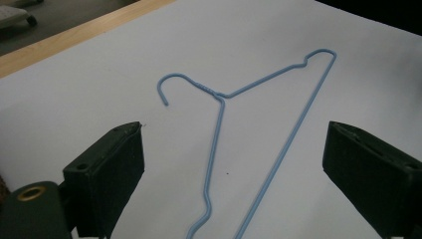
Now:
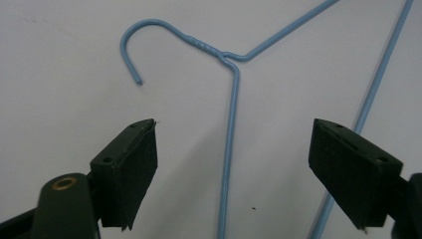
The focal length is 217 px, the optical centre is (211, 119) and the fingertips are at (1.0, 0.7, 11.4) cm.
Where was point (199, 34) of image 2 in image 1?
[203, 82]
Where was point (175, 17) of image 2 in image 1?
[190, 73]
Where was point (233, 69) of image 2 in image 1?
[221, 101]
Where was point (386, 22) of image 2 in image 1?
[311, 85]
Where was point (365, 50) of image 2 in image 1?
[299, 98]
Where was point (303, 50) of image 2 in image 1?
[263, 95]
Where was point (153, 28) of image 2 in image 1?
[177, 78]
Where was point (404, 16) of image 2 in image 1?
[321, 83]
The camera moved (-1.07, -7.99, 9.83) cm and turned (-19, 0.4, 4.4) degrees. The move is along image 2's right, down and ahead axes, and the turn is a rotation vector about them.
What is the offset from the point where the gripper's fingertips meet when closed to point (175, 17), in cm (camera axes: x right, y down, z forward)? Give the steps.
In image 1: (190, 73)
Lens distortion: small
Corrected for the turn = (190, 73) rotated by (19, -0.4, -4.4) degrees = (178, -9)
Disparity in y = -9 - 17 = -26 px
Pixels from centre = -9 - 119 = -128 px
Depth = (focal length · move down - pixels from centre · move ahead) / disparity = (217 · (-7.99) - (-128) · 9.83) / (-26) = (-1733.83 - (-1258.24)) / (-26) = -475.59 / (-26) = 18.3 cm
Right of the camera = (x - centre x) · depth / focal length = (175 - 211) · 18.3 / 217 = -3.0 cm
Down from the camera = (y - centre y) · depth / focal length = (17 - 119) · 18.3 / 217 = -8.6 cm
From the fingertips = (right, down, depth) - fingertips = (-3.0, -8.6, 18.3) - (1.0, 0.7, 11.4) = (-4.0, -9.3, 6.9) cm
Is that point where the fingertips would close? no
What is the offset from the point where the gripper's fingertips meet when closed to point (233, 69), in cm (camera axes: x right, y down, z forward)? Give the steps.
In image 1: (221, 101)
Lens distortion: small
Corrected for the turn = (221, 101) rotated by (19, -0.4, -4.4) degrees = (216, 23)
Disparity in y = 23 - 69 = -46 px
Pixels from centre = 23 - 119 = -96 px
Depth = (focal length · move down - pixels from centre · move ahead) / disparity = (217 · (-7.99) - (-96) · 9.83) / (-46) = (-1733.83 - (-943.68)) / (-46) = -790.15 / (-46) = 17.2 cm
Right of the camera = (x - centre x) · depth / focal length = (233 - 211) · 17.2 / 217 = 1.7 cm
Down from the camera = (y - centre y) · depth / focal length = (69 - 119) · 17.2 / 217 = -4.0 cm
From the fingertips = (right, down, depth) - fingertips = (1.7, -4.0, 17.2) - (1.0, 0.7, 11.4) = (0.7, -4.7, 5.8) cm
Is that point where the fingertips would close? no
